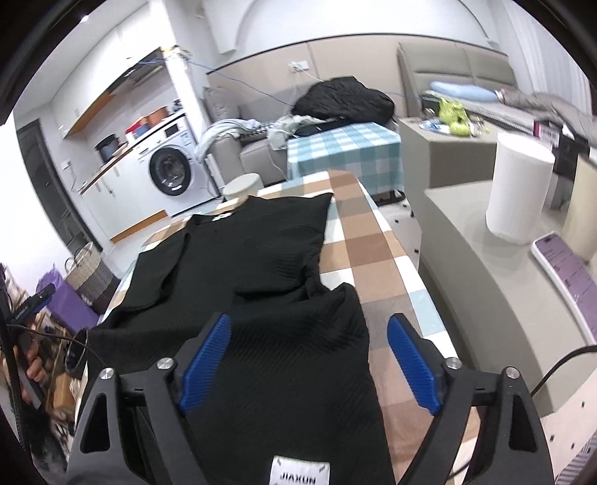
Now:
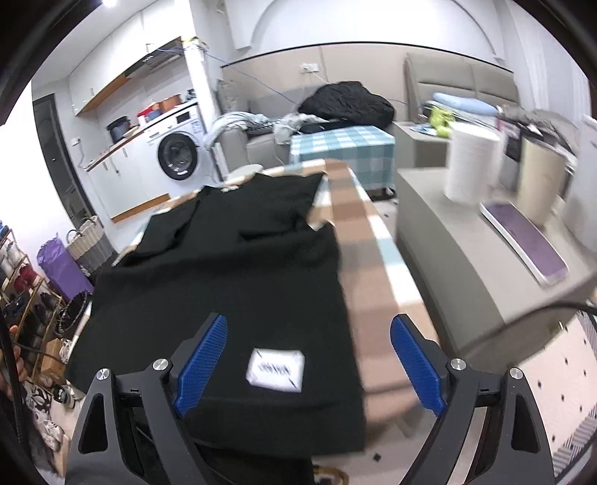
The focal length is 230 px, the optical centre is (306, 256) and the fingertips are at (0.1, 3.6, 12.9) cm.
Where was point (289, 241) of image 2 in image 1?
[300, 311]
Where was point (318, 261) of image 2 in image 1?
[341, 342]
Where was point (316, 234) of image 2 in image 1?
[334, 298]
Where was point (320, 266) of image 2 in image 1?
[345, 349]
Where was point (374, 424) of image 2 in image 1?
out of view
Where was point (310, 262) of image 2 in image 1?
[331, 343]
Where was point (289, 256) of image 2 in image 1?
[303, 334]
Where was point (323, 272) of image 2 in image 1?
[349, 358]
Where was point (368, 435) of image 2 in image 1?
out of view
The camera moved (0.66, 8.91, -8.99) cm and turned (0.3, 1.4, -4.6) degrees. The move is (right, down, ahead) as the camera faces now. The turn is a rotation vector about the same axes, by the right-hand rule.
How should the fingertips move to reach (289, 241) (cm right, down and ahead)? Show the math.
Match in image 1: (300, 311)
Lens distortion: small
Corrected for the turn = (300, 311) rotated by (-0.3, -1.4, 4.6) degrees = (290, 311)
Shift in y = 311 - 241 = 70 px
Pixels from centre = 311 - 256 = 55 px
Depth = (focal length * move down - pixels from centre * move ahead) / shift = (230 * 8.91 - 55 * (-8.99)) / 70 = (2049.3 - (-494.45)) / 70 = 2543.75 / 70 = 36.3 cm
Right of the camera = (x - centre x) * depth / focal length = (289 - 306) * 36.3 / 230 = -2.7 cm
Down from the camera = (y - centre y) * depth / focal length = (241 - 256) * 36.3 / 230 = -2.4 cm
Offset = (right, down, depth) - fingertips = (-2.7, -2.4, 36.3) - (0.1, 3.6, 12.9) = (-2.8, -6.0, 23.4) cm
If I closed now, would that point be between the fingertips? no
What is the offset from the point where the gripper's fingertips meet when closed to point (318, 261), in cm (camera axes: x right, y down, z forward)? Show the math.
Match in image 1: (341, 342)
Lens distortion: small
Corrected for the turn = (341, 342) rotated by (-0.3, -1.4, 4.6) degrees = (328, 345)
Shift in y = 345 - 261 = 84 px
Pixels from centre = 345 - 256 = 89 px
Depth = (focal length * move down - pixels from centre * move ahead) / shift = (230 * 8.91 - 89 * (-8.99)) / 84 = (2049.3 - (-800.11)) / 84 = 2849.41 / 84 = 33.9 cm
Right of the camera = (x - centre x) * depth / focal length = (318 - 306) * 33.9 / 230 = 1.8 cm
Down from the camera = (y - centre y) * depth / focal length = (261 - 256) * 33.9 / 230 = 0.7 cm
Offset = (right, down, depth) - fingertips = (1.8, 0.7, 33.9) - (0.1, 3.6, 12.9) = (1.7, -2.9, 21.0) cm
If I closed now, would that point be between the fingertips? no
